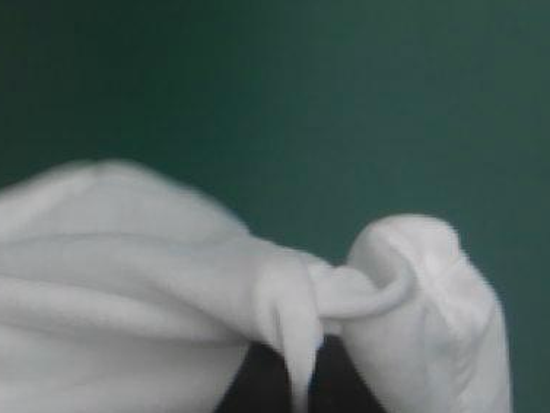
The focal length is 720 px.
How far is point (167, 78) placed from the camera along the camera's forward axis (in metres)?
0.397

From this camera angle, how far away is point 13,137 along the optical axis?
0.401 m

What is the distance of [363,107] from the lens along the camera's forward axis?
380 millimetres

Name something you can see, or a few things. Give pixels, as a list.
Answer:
- rolled sleeve (438, 320)

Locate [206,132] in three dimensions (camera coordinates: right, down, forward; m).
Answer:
(-0.037, -0.040, 0.388)

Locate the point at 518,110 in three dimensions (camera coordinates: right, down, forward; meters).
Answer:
(0.125, -0.050, 0.370)

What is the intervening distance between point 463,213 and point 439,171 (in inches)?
0.97

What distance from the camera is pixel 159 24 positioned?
40.4 centimetres

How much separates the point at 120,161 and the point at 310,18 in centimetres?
13.0

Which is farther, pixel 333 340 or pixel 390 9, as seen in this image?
pixel 390 9

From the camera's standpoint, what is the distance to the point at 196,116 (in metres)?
0.391

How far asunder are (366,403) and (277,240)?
0.909 feet

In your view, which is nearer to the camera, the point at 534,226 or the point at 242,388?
the point at 242,388

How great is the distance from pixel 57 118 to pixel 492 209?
238mm

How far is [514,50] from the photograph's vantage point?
37.7 centimetres

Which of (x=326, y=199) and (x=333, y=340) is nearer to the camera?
(x=333, y=340)

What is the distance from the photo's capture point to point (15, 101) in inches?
15.96

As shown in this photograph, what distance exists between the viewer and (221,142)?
386mm
